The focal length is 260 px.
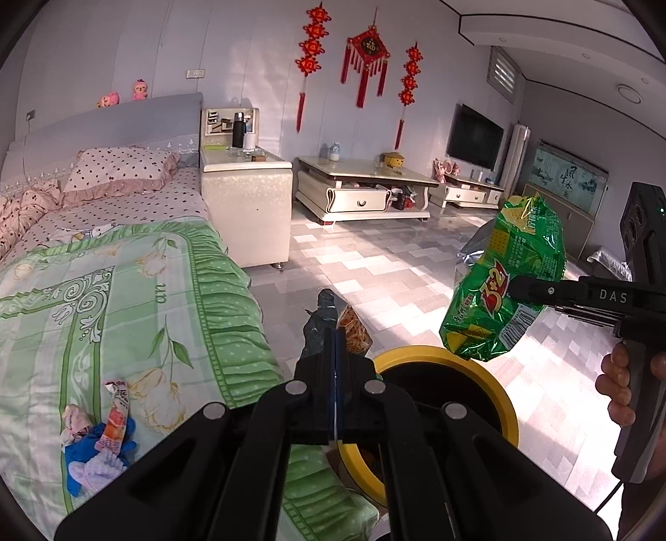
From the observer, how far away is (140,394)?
0.263m

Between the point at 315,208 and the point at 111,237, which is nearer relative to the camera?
the point at 111,237

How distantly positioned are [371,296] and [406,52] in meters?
2.758

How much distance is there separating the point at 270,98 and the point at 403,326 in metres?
2.099

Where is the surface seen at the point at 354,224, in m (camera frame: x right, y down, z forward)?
(0.189, -0.404, 2.252)

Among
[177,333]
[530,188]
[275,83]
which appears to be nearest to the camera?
[177,333]

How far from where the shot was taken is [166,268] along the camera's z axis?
499mm

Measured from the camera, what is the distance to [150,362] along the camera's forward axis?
12.29 inches

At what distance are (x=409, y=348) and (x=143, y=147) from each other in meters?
1.940

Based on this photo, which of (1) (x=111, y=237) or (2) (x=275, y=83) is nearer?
(1) (x=111, y=237)

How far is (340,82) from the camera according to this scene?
206.5 centimetres

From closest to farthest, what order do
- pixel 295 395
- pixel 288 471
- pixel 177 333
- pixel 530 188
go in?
pixel 295 395 < pixel 288 471 < pixel 177 333 < pixel 530 188

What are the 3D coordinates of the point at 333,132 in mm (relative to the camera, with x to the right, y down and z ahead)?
(7, -1379, 2356)

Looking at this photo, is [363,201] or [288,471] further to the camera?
[363,201]

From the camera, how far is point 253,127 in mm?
1753

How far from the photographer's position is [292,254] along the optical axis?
5.477 feet

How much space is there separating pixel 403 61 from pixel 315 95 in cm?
120.4

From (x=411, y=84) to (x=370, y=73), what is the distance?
0.596m

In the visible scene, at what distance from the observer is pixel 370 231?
2.179m

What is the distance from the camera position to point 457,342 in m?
0.179

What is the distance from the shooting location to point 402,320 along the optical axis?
1.273 metres

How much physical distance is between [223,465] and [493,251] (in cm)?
22.5

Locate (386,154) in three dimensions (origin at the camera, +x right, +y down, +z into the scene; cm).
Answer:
(60.0, -129.7, 269.3)
